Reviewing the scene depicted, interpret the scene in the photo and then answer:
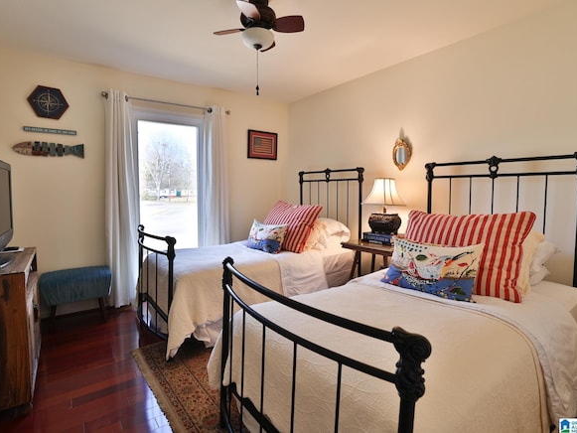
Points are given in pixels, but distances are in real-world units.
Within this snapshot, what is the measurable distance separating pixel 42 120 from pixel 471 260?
140 inches

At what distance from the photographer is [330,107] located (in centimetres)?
371

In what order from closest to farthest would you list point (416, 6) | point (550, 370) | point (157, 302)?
point (550, 370) → point (416, 6) → point (157, 302)

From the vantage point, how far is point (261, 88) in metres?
3.69

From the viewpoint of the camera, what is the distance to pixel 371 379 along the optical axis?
942mm

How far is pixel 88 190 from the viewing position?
3.02 m

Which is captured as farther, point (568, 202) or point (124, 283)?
point (124, 283)

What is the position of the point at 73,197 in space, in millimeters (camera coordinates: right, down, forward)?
(-2069, -187, 2950)

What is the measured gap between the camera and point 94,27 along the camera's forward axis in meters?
2.27

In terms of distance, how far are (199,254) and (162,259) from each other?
0.33 metres

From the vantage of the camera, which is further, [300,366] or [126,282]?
[126,282]

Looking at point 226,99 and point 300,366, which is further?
point 226,99

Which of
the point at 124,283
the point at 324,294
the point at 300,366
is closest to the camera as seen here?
the point at 300,366

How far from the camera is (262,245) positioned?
294 centimetres

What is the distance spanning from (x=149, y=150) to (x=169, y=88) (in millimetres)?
710

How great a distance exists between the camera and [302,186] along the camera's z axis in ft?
13.3

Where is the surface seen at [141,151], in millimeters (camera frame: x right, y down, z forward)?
(-1604, -708, 3358)

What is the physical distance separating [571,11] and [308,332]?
255 cm

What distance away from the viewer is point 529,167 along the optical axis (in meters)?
2.24

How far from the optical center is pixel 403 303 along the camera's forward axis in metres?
1.59

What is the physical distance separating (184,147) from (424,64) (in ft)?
8.57

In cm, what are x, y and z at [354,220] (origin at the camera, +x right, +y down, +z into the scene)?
(72, 5, 350)

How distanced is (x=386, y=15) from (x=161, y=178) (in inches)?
105
